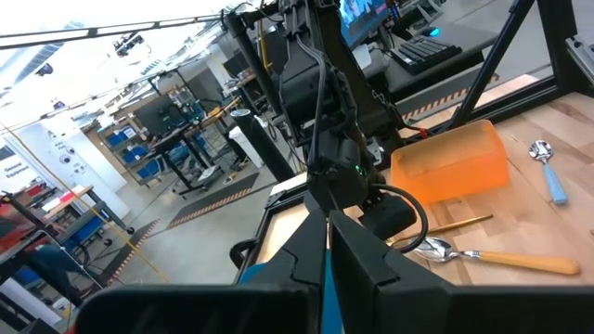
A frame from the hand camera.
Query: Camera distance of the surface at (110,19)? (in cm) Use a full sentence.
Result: In this image, the depth of the surface at (110,19) is roughly 346 centimeters.
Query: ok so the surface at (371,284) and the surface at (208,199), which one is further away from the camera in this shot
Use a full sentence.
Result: Between the surface at (208,199) and the surface at (371,284), the one that lies farther from the camera is the surface at (208,199).
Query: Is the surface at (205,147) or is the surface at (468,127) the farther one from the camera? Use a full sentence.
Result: Looking at the surface at (205,147) and the surface at (468,127), the one further back is the surface at (205,147).
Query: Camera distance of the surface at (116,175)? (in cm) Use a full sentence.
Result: Relative to the camera, the surface at (116,175) sits at a depth of 537 centimeters.
